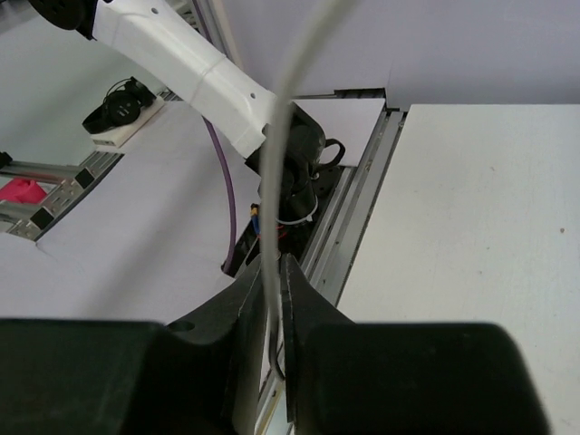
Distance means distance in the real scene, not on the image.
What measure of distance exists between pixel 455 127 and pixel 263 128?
0.33m

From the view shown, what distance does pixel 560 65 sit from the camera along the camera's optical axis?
514 millimetres

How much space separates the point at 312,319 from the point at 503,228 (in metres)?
0.40

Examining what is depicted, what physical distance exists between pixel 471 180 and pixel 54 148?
2.29 m

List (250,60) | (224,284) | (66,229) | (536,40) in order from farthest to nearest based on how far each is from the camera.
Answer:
(250,60)
(66,229)
(536,40)
(224,284)

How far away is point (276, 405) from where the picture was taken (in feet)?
1.11

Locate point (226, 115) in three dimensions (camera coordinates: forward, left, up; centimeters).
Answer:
(37.9, 6.9, 11.5)

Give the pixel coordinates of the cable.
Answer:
[283,127]

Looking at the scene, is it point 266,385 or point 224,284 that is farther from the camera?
point 224,284

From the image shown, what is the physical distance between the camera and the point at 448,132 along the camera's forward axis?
539 millimetres

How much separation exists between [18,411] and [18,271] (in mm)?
690

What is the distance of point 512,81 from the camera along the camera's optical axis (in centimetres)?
55.4

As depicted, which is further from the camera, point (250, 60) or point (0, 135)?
point (0, 135)

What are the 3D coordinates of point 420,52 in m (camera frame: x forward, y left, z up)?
(0.576, -0.212, 0.280)

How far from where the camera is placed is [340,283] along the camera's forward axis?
1.358 feet

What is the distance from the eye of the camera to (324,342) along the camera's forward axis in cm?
4.0

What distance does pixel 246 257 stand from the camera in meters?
0.47

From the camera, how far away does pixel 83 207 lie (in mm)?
654
